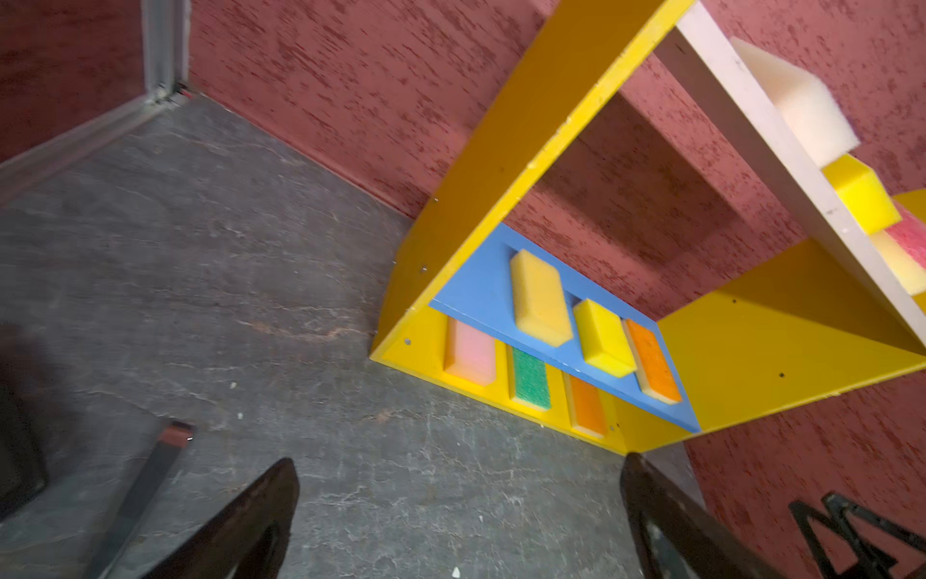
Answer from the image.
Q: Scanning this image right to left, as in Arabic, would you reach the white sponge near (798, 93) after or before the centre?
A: before
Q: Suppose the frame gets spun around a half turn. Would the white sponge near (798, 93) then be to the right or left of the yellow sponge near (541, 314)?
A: left
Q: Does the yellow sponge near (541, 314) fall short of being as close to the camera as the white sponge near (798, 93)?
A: yes
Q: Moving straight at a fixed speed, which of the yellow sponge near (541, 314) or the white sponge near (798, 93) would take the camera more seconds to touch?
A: the yellow sponge
